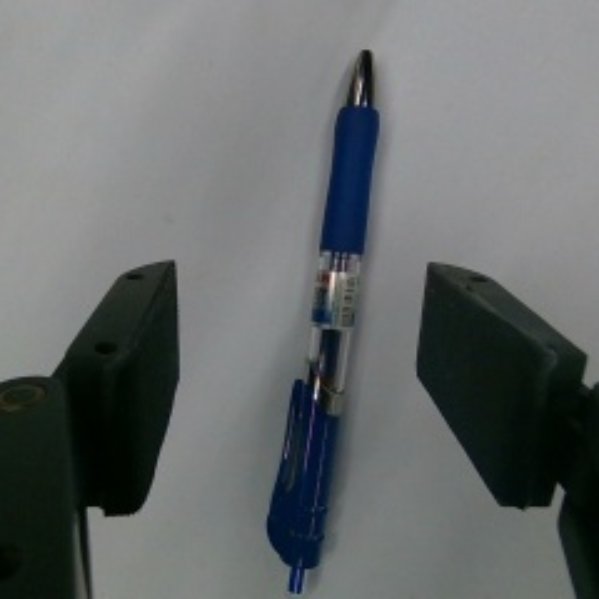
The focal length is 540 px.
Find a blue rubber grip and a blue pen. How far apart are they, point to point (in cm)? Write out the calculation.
Blue rubber grip: at (343, 235), depth ≈ 14.5 cm
Blue pen: at (318, 395), depth ≈ 14.7 cm
Gap in the image plane ≈ 4.4 cm
Depth gap = 14.7 − 14.5 = 0.2 cm
Distance = √(gap in the image plane² + depth gap²) = √(4.4² + 0.2²) = 4.4 cm
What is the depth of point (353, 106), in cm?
14.5
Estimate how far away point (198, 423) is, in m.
0.162
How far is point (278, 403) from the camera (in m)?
0.158
